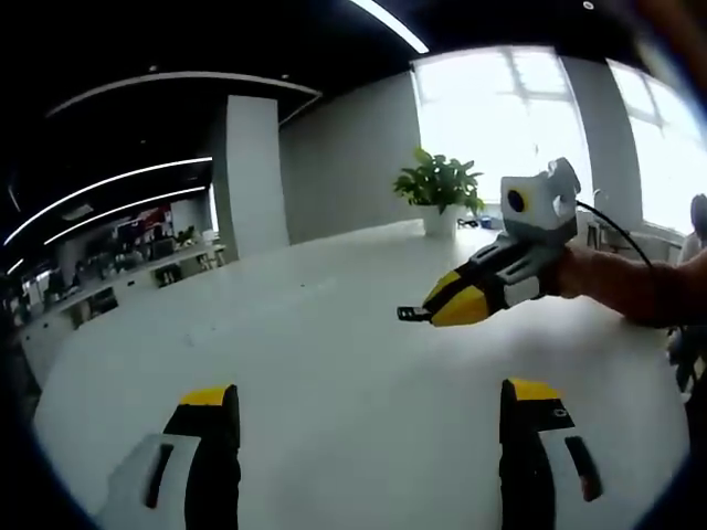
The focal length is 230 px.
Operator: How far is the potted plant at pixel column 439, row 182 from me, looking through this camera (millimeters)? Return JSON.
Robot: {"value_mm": 787}
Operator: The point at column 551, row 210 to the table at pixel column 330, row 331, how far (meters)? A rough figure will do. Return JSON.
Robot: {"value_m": 0.27}
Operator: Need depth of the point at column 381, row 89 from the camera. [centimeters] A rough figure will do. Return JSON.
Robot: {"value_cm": 206}
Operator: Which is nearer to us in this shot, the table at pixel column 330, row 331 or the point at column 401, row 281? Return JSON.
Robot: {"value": "table at pixel column 330, row 331"}
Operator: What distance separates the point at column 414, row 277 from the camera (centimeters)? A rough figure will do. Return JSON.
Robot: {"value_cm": 45}
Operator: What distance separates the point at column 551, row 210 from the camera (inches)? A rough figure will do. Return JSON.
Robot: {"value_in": 6}
